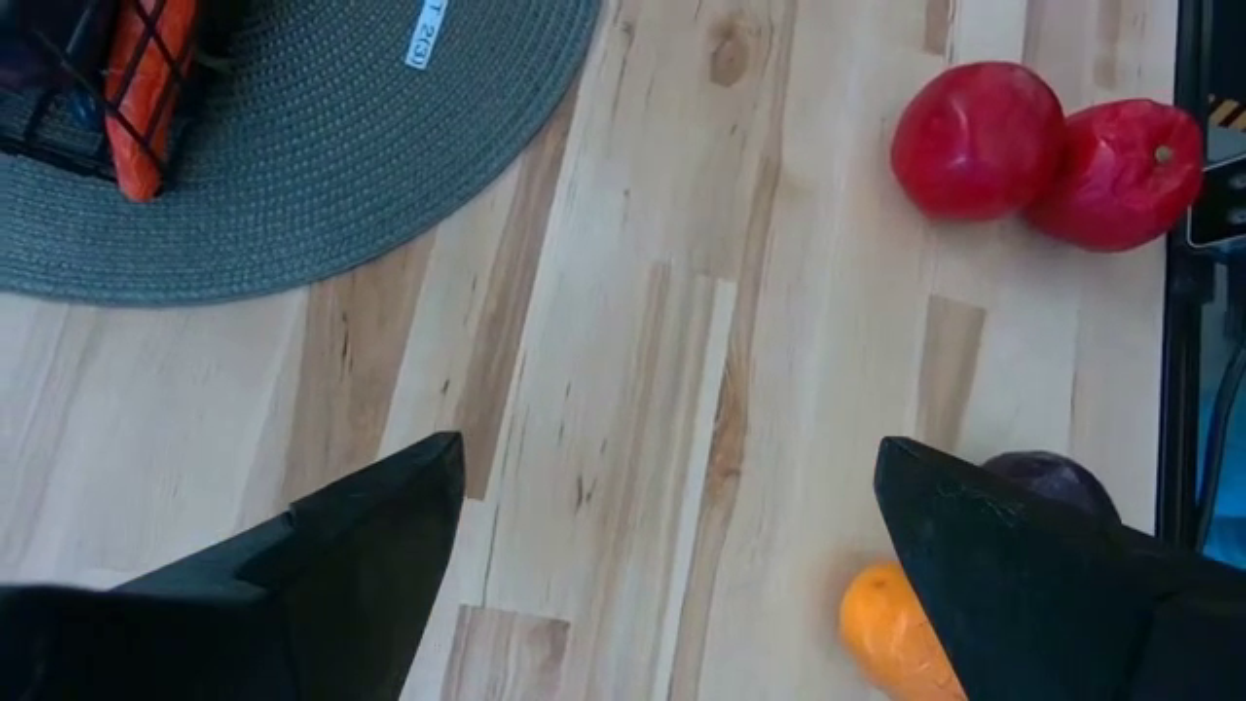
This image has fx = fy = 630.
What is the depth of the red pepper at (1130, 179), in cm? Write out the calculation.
Actual size ≈ 5.5 cm
Opposite edges: (1066, 150), (1186, 205)
Size in the image = sqrt((1186 - 1066)^2 + (205 - 150)^2) = 132 px
Depth = focal length * actual size / size in the image = 630 * 5.5 / 132 = 26.2 cm
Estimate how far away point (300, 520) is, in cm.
7.0
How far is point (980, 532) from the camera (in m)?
0.081
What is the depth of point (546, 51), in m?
0.280
